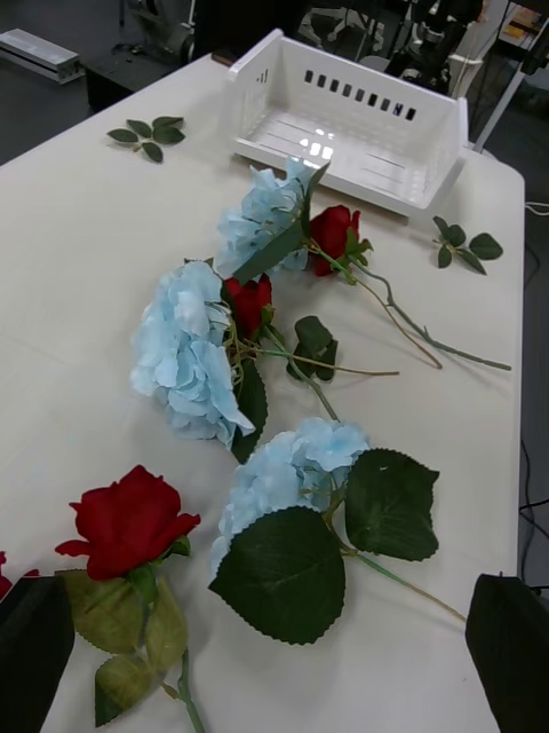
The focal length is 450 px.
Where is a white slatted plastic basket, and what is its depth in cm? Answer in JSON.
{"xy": [350, 119], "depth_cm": 85.1}
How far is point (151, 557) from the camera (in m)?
0.305
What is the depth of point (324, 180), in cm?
70.1
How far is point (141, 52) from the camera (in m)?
2.352
